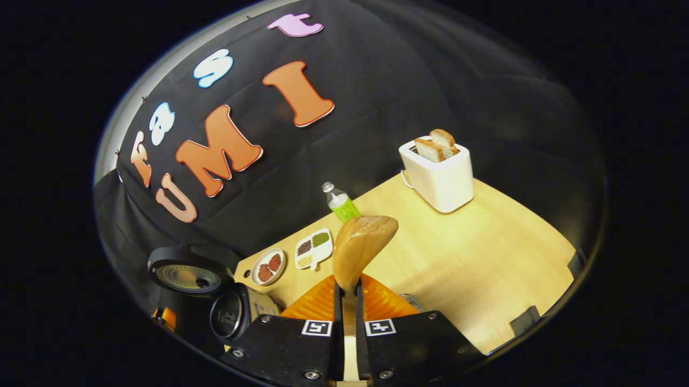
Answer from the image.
How far does the camera sit from the pale wooden spoon at pixel 359,248?
9.8 cm
which is nearer, pixel 268,313 or pixel 377,213
pixel 268,313
Give the depth of pixel 264,246 relative to the camera.
79.0 cm
How far away from the viewer does pixel 254,279 sit?
55.4 cm
How far is the pale wooden spoon at pixel 359,248 located from pixel 264,246?
85.5 cm
Find the distance between pixel 289,321 and the camera.
6.3 cm
